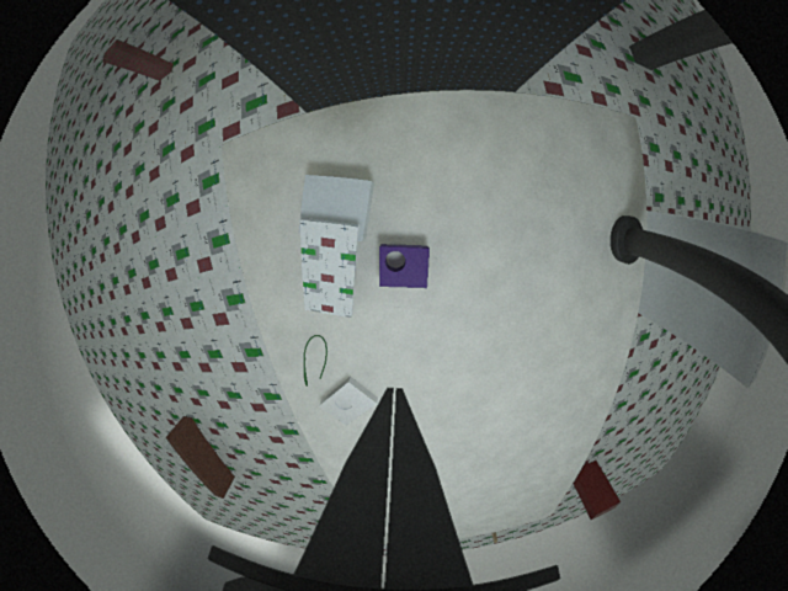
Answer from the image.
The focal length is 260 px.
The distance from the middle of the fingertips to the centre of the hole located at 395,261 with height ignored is 1.2 centimetres.
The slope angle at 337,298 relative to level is 17 deg.
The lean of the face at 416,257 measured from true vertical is 90 deg.
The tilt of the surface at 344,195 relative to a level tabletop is 0 deg.
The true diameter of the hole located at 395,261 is 2.8 centimetres.
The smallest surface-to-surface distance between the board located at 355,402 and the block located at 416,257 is 18.1 centimetres.
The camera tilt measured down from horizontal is 71 deg.
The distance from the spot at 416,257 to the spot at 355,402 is 27.7 centimetres.
